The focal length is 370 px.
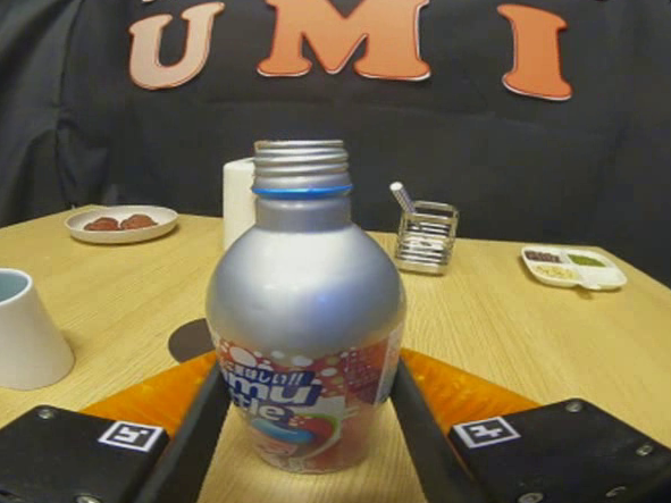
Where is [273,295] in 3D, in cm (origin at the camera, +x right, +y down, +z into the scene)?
(-1.6, 1.4, 9.7)

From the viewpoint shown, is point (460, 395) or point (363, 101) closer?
point (460, 395)

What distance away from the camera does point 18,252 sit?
0.45 m

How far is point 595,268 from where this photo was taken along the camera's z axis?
1.625 ft

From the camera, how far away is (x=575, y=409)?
0.257ft

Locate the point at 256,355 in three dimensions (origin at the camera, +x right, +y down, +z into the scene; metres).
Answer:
(-0.022, 0.035, 0.101)

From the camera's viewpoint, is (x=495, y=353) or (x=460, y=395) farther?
(x=495, y=353)

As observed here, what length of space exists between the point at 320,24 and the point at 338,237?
864 mm

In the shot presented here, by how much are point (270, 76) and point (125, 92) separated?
18.94 inches

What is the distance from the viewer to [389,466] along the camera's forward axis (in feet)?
0.58

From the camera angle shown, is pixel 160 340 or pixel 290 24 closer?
pixel 160 340

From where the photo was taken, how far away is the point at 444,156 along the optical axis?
0.80 metres

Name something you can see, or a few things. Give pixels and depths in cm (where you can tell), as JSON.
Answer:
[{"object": "cup", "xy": [0, 327], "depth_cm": 15.4}, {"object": "coaster", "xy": [189, 340], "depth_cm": 29.7}, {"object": "plate", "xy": [122, 224]}, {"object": "table", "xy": [584, 348], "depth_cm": 31.1}, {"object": "uncapped bottle", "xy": [305, 313], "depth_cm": 9.6}]

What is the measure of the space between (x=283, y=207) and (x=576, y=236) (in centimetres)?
93.8

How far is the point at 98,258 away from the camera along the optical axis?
1.551ft

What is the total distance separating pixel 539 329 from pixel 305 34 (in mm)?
835

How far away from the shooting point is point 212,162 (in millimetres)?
914

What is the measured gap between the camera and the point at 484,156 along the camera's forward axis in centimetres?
78.1
